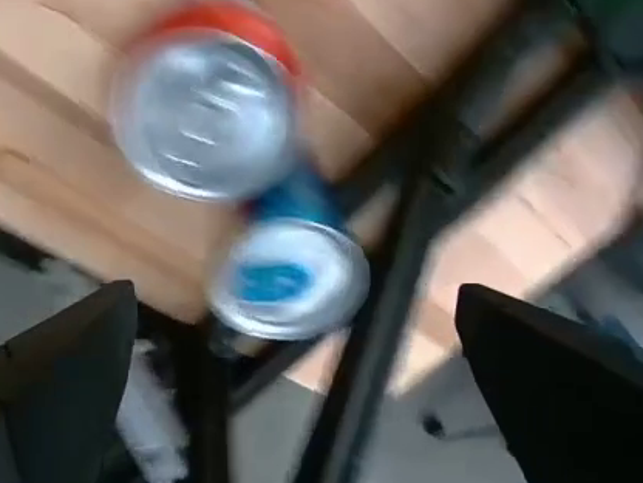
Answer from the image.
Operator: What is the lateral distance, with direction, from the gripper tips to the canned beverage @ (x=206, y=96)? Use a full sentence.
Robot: Laterally, the canned beverage @ (x=206, y=96) lies away from the gripper tips by 27 mm to the left.
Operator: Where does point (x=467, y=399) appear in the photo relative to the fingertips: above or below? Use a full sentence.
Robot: Point (x=467, y=399) appears below the fingertips in the photo.
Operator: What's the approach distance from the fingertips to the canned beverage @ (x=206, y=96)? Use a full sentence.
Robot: Counting only the direction the gripper points, the canned beverage @ (x=206, y=96) is ahead of the jaw tips by 52 mm.
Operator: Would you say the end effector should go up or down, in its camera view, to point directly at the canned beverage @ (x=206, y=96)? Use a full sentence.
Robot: To face the canned beverage @ (x=206, y=96) head-on, the arm should shift in its camera frame up.
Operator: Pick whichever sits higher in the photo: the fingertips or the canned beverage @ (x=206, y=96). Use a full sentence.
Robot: The canned beverage @ (x=206, y=96) is higher in the photo.
